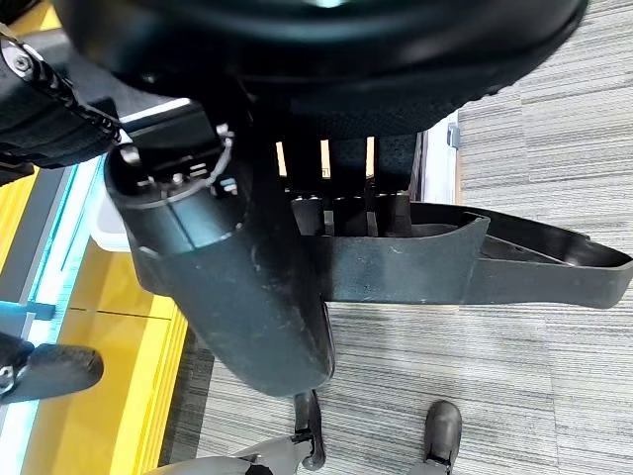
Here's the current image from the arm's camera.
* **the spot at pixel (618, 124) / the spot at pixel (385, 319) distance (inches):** 26.3
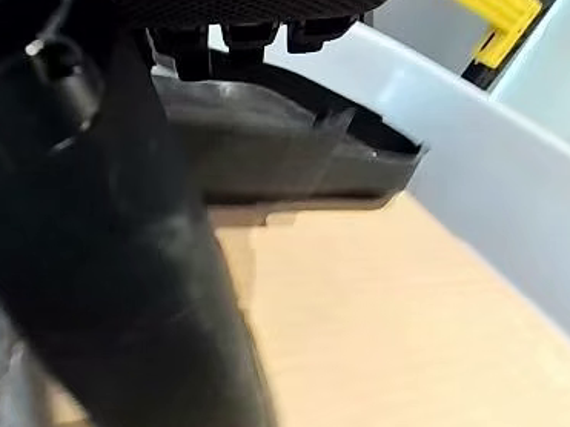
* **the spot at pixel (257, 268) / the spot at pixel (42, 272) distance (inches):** 5.4
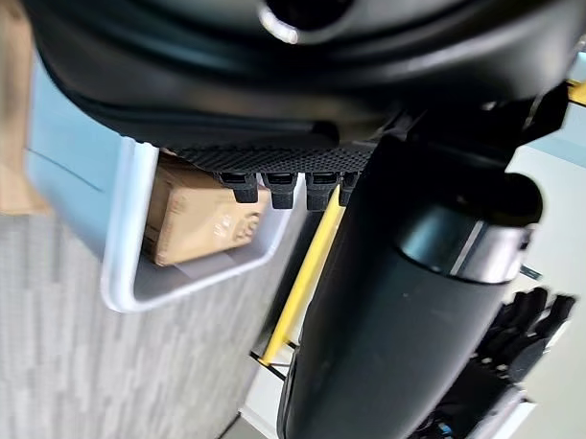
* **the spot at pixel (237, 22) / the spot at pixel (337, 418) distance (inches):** 3.4
